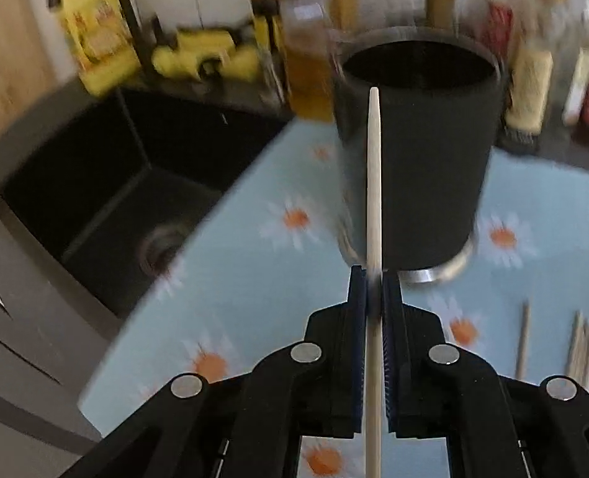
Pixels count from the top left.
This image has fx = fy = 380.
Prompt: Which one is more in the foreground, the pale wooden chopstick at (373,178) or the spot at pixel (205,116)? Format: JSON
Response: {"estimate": "pale wooden chopstick at (373,178)"}

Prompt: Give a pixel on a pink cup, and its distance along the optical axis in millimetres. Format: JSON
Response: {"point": null, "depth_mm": null}

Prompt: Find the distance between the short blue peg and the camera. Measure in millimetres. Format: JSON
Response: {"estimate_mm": null}

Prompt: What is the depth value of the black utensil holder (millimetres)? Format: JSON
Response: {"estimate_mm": 196}

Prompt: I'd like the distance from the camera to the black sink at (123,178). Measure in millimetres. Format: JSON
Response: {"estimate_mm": 697}

